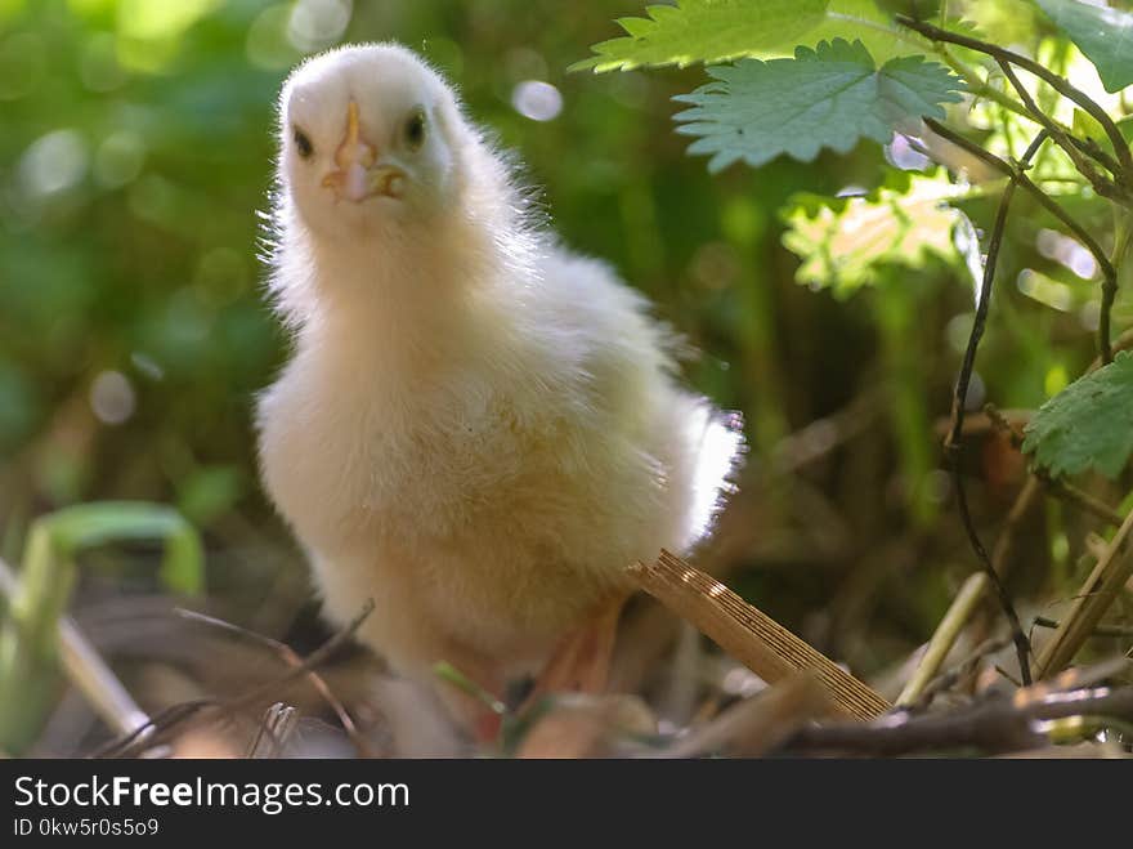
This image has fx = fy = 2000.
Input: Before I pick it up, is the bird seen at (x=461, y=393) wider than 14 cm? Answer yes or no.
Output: no
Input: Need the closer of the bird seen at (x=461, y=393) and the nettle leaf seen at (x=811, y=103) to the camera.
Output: When the bird seen at (x=461, y=393) and the nettle leaf seen at (x=811, y=103) are compared by distance to the camera, the closer is the nettle leaf.
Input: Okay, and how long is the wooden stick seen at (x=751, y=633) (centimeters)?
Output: Judging from the image, the wooden stick seen at (x=751, y=633) is about 4.2 cm long.
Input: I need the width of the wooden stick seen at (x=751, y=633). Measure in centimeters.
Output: Width-wise, the wooden stick seen at (x=751, y=633) comes in at 0.7 cm.
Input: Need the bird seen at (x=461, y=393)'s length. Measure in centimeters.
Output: Taking its longest dimension, the bird seen at (x=461, y=393) measures about 10.4 cm.
